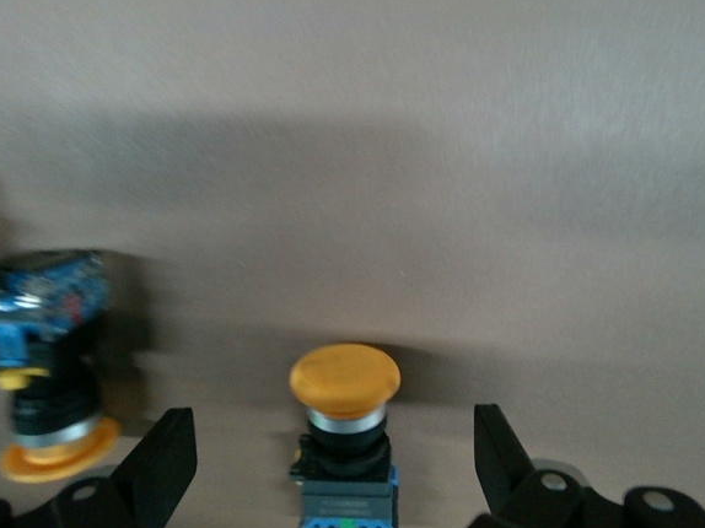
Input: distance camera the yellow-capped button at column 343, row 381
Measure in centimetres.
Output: 16.1
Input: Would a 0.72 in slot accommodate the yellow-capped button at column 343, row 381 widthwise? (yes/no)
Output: no
